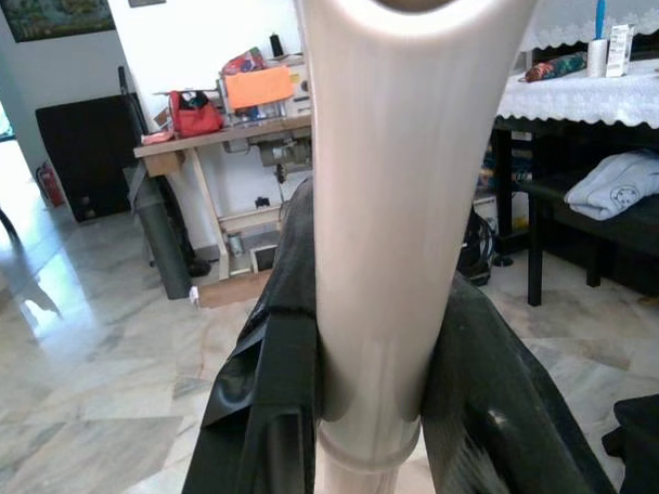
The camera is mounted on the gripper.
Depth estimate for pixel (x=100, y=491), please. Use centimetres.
105.9 cm.

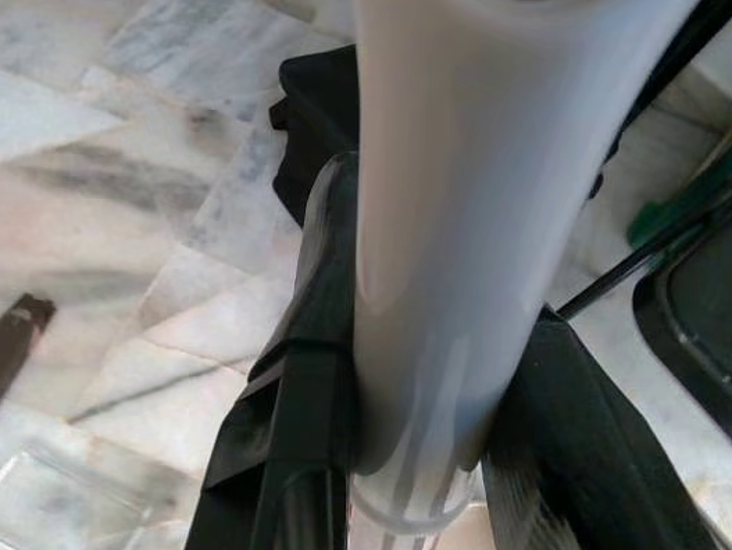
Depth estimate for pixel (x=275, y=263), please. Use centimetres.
86.4 cm.

